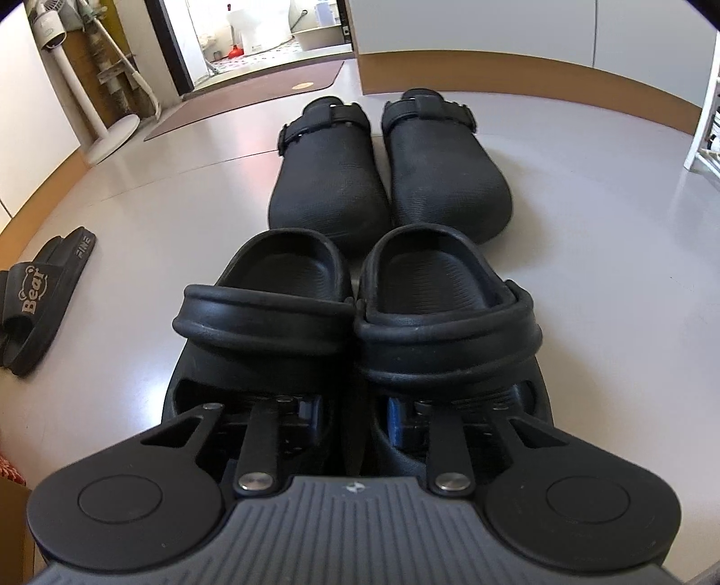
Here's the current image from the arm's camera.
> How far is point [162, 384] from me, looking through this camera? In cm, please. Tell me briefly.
Approximately 24.7 centimetres.
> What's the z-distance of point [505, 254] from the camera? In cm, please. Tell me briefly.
About 27.5 centimetres from the camera.
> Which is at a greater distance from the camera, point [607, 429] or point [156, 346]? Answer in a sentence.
That's point [156, 346].
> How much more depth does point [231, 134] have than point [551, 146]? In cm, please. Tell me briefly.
18.5 centimetres, approximately.
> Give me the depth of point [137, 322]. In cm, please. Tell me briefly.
Around 29.7 centimetres.
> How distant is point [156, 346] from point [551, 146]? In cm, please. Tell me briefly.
Best guess: 55.9 centimetres.
